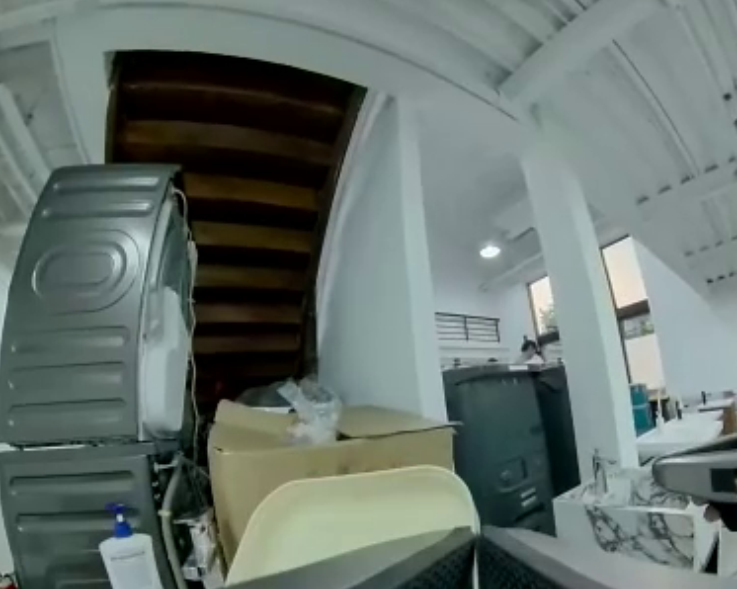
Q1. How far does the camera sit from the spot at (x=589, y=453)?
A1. About 99.5 cm.

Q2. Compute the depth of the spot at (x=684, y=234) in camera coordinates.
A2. Close to 236.9 cm.

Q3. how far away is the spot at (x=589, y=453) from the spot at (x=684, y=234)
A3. Best guess: 339.9 cm.

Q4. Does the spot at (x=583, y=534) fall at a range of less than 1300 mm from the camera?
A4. yep

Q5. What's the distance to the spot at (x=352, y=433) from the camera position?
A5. It's 63.2 cm away.

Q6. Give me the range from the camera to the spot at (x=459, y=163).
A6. Roughly 383.3 cm.

